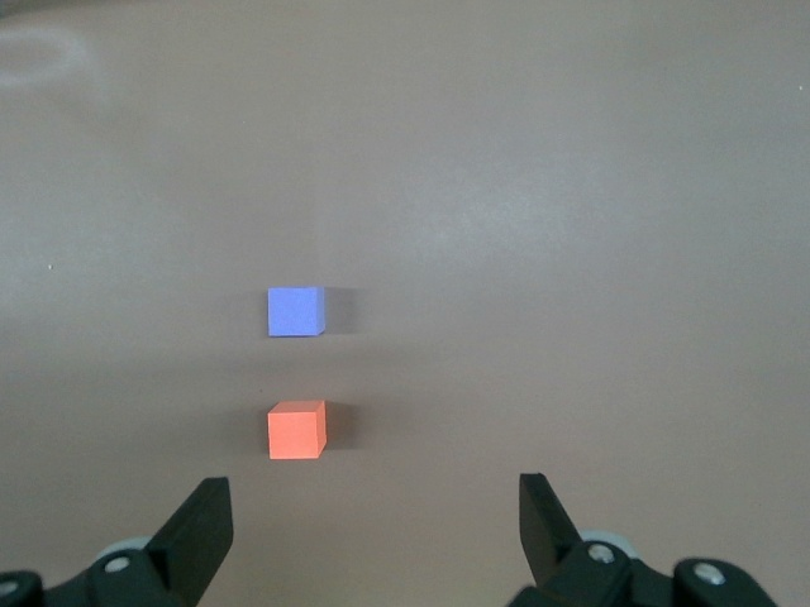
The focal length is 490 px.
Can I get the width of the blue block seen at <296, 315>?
68 mm

